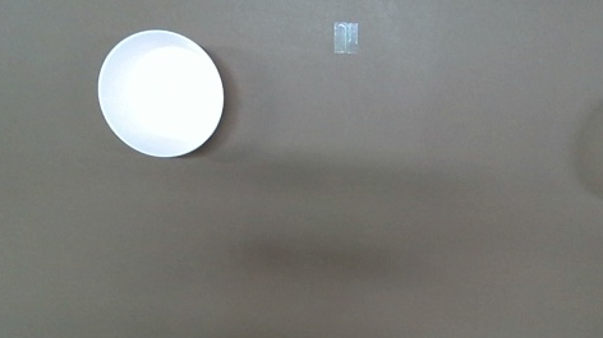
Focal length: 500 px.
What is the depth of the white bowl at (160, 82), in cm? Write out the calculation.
True span ≈ 12.2 cm
Edge pixels: (160, 31), (160, 156)
Span in pixels = 156 - 31 = 125 px
Depth = focal length * true span / span in pixels = 500 * 12.2 / 125 = 48.8 cm
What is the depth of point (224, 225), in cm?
54.8
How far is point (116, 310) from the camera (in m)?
0.57
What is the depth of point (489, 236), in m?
0.55
